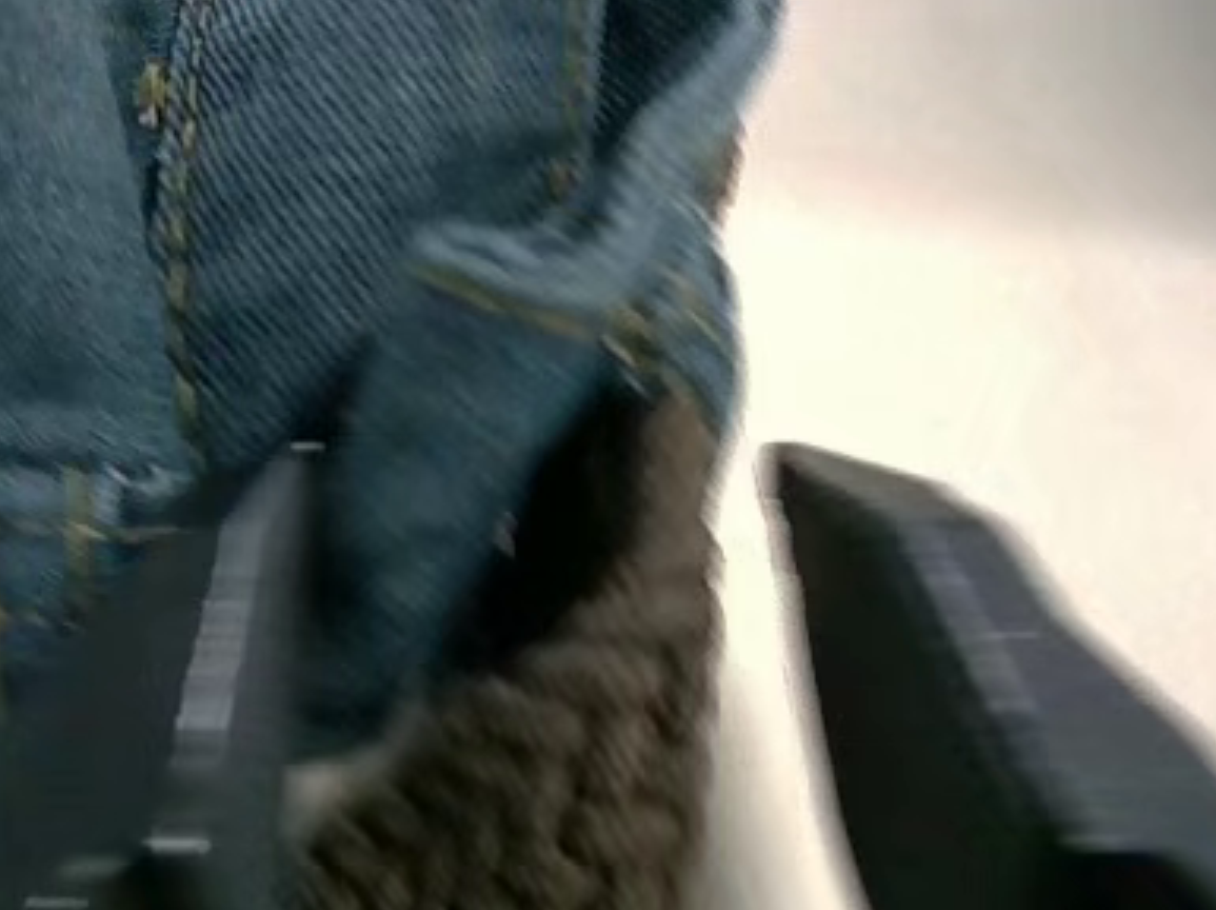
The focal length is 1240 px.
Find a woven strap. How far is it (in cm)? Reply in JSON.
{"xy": [494, 892], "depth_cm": 8.3}
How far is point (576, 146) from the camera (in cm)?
10.0
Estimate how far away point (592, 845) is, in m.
0.084
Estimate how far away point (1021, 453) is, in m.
0.132
